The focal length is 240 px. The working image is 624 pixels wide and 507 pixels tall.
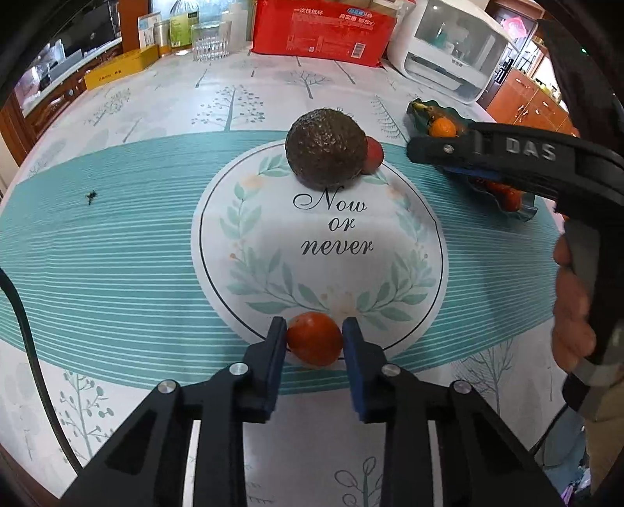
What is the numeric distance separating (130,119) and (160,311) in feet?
0.884

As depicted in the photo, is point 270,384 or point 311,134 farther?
point 311,134

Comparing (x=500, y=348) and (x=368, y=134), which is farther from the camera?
(x=368, y=134)

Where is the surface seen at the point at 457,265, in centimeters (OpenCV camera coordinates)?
(12.7, 0.1, 17.9)

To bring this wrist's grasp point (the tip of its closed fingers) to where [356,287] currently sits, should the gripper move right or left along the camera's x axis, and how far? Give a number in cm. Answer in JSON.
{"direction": "right", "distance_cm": 3.0}

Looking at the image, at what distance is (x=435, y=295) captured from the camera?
0.531 ft

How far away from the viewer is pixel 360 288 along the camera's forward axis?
0.506ft

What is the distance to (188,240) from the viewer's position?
14.8cm

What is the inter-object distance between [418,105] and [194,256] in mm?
338

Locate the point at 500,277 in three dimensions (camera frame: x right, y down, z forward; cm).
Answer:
(18.9, 1.3, 18.5)

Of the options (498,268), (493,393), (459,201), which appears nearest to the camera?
(493,393)

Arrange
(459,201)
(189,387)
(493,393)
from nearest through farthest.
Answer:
(189,387), (493,393), (459,201)

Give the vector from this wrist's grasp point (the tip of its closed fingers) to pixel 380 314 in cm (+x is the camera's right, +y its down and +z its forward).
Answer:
(4.6, -0.3, 1.8)

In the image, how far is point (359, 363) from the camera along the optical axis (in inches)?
3.29

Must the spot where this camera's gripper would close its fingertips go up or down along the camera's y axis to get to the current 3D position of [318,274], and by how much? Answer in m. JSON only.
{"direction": "up", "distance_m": 0.028}

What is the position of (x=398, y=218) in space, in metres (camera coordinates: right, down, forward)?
(0.073, -0.038, 0.187)

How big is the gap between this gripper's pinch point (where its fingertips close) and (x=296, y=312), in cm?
1.4

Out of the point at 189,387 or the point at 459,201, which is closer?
the point at 189,387

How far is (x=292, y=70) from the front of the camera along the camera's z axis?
0.995 ft

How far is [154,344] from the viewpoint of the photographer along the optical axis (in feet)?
0.378

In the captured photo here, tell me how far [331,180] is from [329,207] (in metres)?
0.025

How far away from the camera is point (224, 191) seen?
170 millimetres

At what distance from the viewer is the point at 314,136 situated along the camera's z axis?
0.462ft

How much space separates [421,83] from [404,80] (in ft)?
0.212

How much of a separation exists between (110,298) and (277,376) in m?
0.128

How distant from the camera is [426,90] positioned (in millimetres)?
393

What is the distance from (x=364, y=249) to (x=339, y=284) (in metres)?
0.035
